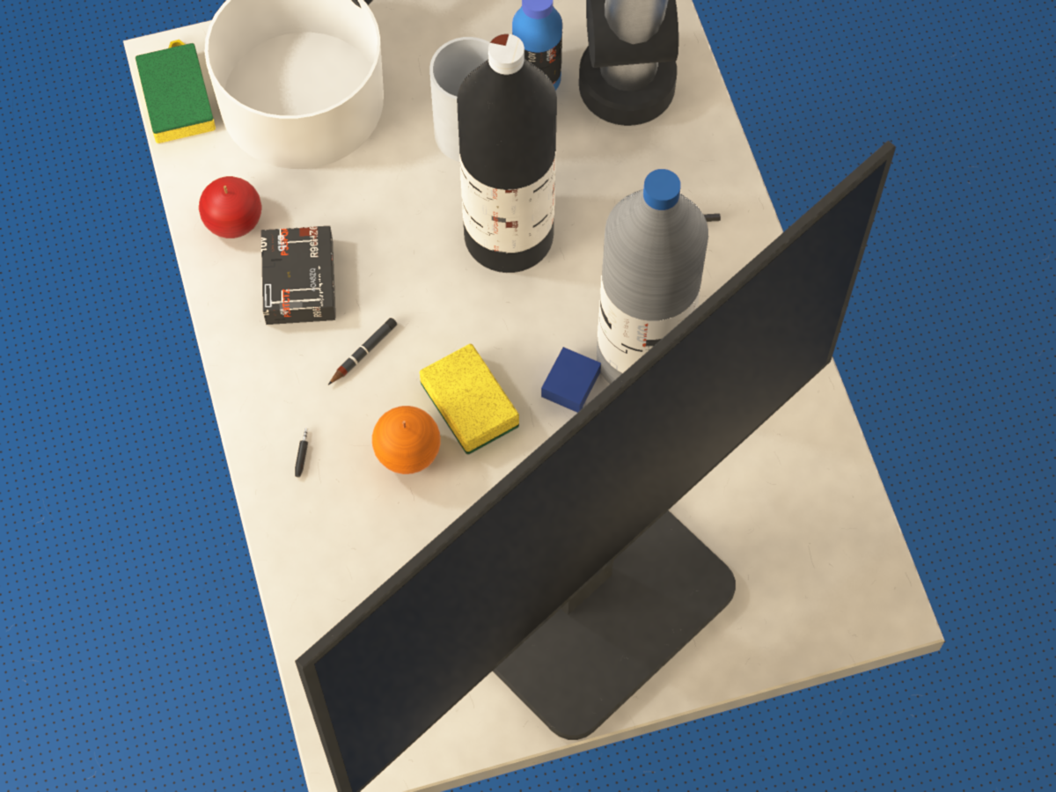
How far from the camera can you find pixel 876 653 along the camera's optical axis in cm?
181.8

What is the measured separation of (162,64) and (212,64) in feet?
0.259

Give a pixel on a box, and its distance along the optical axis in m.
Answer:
[297, 275], 1.949 m

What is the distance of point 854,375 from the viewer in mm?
2717

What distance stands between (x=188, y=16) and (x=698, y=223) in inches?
57.35

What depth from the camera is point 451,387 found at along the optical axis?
1.901 metres

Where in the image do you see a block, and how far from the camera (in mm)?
(570, 379), 1911 mm

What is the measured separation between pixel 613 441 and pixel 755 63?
1.531 m

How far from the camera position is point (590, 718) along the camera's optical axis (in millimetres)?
1782

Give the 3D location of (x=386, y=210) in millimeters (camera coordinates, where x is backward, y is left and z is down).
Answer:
(-2012, 139, -182)

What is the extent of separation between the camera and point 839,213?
1.529 meters

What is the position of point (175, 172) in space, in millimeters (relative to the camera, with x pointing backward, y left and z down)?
(-2031, 350, -222)

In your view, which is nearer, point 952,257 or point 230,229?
point 230,229

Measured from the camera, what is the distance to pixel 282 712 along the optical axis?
8.260 ft

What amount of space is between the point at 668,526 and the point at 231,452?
0.410 m

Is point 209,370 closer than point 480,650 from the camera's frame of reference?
No

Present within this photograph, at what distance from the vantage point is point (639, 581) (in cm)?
183.6

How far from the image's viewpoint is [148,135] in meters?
2.050

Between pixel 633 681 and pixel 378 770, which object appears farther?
pixel 633 681
